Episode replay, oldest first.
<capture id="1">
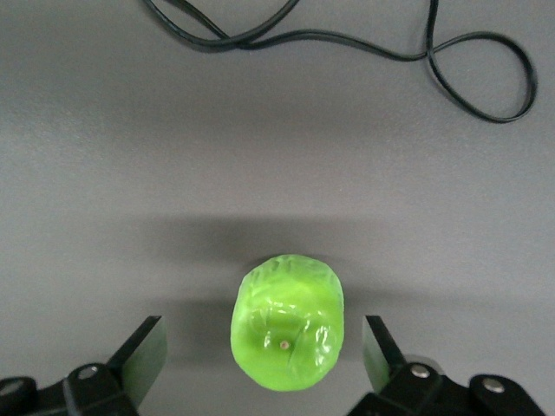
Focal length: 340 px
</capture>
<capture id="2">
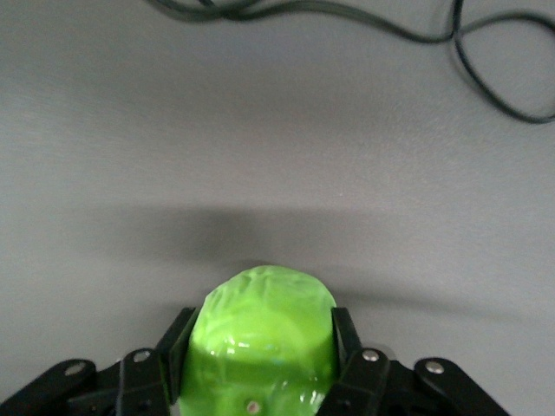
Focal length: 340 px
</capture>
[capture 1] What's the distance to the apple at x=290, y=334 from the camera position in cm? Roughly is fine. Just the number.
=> 17
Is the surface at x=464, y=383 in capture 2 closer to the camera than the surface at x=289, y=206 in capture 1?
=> Yes.
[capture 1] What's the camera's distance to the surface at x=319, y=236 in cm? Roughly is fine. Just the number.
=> 23
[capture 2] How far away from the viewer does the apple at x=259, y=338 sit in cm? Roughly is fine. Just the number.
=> 12
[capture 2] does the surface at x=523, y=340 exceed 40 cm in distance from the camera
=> No.
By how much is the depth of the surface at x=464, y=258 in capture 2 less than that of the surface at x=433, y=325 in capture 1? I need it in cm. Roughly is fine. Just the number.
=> 4
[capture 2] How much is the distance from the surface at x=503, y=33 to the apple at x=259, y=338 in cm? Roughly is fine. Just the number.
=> 20
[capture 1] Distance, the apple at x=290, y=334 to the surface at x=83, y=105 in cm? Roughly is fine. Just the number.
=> 21
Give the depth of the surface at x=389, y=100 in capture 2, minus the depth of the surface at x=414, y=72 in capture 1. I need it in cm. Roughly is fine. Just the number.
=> -3
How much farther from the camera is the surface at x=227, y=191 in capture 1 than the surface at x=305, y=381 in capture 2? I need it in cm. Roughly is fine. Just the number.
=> 12
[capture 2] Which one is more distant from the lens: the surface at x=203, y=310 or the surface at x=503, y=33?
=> surface at x=503, y=33
